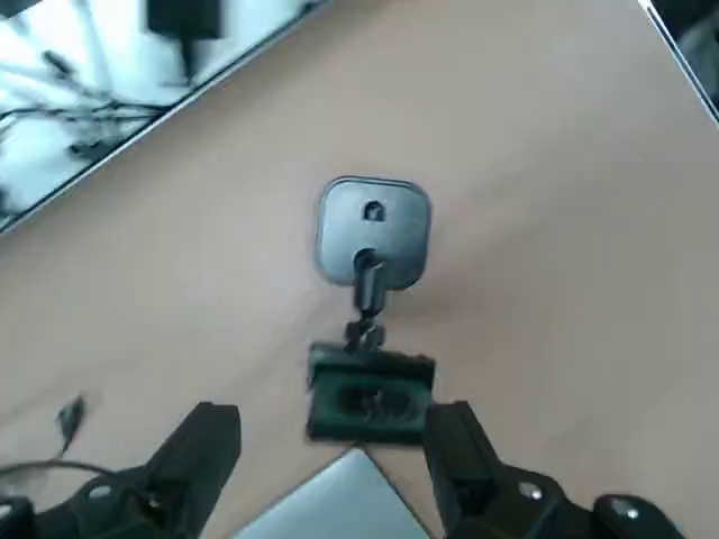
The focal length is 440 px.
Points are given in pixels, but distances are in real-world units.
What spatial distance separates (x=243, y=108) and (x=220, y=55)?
6.7cm

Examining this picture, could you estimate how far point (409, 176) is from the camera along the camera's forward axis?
1.625ft

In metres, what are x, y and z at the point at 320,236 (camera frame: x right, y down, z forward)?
(-0.047, -0.042, 0.483)

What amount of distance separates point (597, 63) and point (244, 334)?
508 millimetres

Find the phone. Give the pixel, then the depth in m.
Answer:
(370,405), 0.270 m

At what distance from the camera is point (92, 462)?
0.512 m

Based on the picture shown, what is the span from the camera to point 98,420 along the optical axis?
50.9 centimetres

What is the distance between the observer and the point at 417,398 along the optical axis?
0.273m

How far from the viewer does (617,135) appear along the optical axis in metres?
0.493

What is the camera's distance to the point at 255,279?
0.501 meters

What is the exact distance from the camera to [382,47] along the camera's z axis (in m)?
0.487

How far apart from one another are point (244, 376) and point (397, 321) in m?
0.190

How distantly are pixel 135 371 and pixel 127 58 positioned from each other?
1.181 feet

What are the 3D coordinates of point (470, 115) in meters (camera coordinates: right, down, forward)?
(0.122, -0.181, 0.491)

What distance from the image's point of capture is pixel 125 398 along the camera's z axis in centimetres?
50.8
